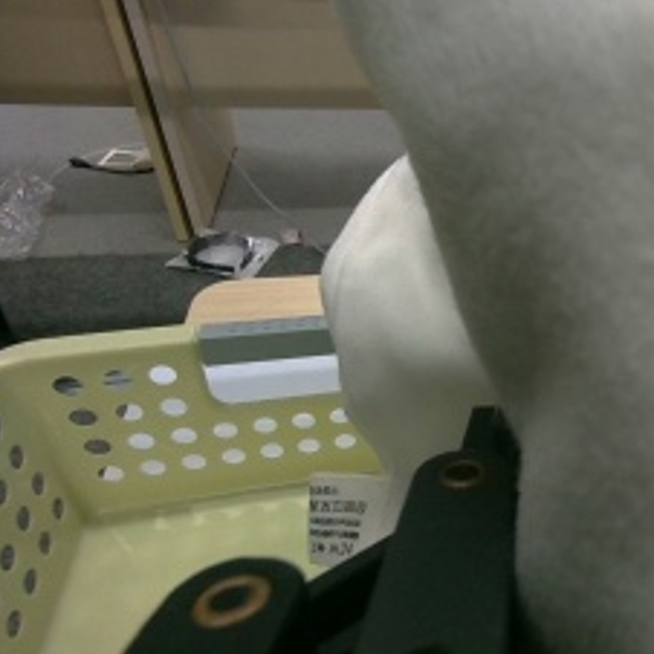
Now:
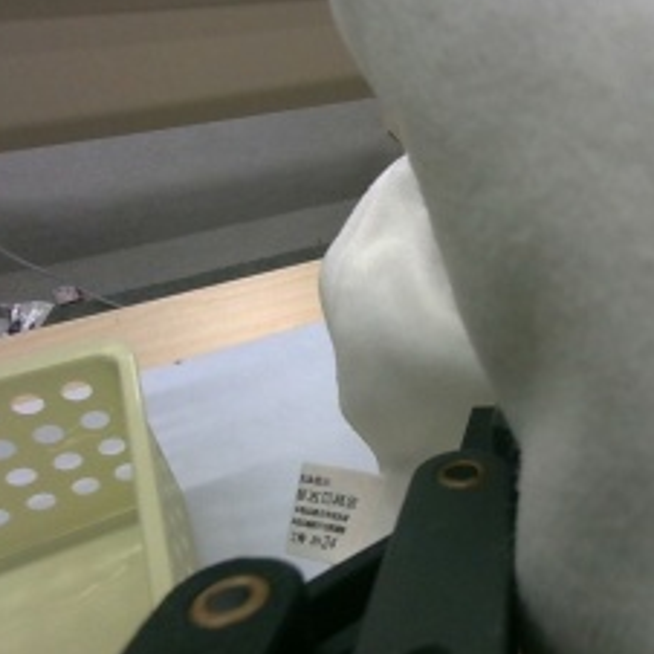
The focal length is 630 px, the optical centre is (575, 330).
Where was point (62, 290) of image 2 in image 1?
[287, 233]
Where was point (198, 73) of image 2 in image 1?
hidden
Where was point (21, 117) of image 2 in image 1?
[302, 81]
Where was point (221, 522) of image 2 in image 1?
hidden
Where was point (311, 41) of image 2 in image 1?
hidden
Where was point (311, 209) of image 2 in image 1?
hidden
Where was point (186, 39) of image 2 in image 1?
hidden
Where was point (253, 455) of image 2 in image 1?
hidden
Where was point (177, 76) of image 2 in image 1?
hidden
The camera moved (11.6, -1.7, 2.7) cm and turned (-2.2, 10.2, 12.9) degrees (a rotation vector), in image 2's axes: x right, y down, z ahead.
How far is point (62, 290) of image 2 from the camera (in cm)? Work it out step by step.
Same point in image 1: (287, 233)
Lens distortion: too large to triangulate
Depth ≈ 145.9 cm
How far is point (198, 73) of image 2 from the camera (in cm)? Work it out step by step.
Same point in image 1: hidden, so can't triangulate
Depth ≈ 136.3 cm
